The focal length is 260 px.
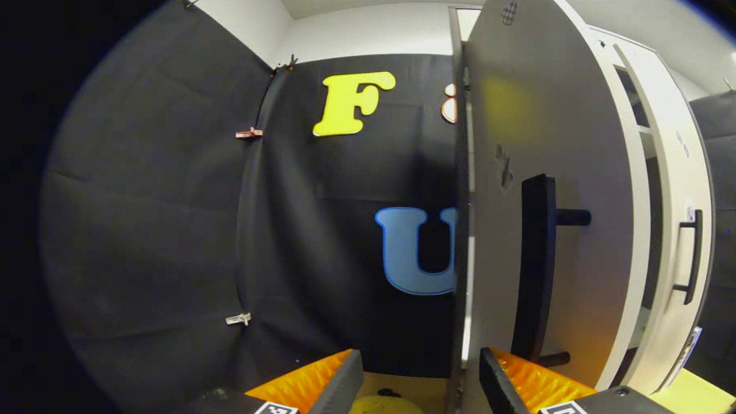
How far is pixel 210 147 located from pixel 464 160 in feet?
2.553

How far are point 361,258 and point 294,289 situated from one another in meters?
0.271

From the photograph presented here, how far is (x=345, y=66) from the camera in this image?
0.970 m

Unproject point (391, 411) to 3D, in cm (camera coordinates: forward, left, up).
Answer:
(43.5, -2.2, -55.0)

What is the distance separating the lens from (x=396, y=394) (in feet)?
1.998

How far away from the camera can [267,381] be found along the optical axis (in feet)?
2.350

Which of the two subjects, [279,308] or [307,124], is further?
[307,124]

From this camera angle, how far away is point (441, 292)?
2.485 feet

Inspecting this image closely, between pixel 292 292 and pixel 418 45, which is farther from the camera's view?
pixel 418 45

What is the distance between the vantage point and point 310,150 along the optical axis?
907 millimetres

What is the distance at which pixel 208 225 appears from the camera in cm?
70.6

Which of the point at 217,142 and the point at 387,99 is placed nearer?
the point at 217,142

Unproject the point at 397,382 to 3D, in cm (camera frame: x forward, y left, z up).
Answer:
(69.1, -6.6, -67.3)

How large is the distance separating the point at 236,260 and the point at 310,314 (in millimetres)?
331

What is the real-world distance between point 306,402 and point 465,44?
0.562 metres

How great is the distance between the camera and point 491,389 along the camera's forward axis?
3.53 inches

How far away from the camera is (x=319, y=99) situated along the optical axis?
0.947m

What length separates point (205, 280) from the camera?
25.90 inches

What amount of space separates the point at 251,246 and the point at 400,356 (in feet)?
2.205

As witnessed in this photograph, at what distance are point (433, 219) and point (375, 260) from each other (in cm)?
24.1

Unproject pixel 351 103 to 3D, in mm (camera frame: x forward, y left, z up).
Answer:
(925, 80, 448)
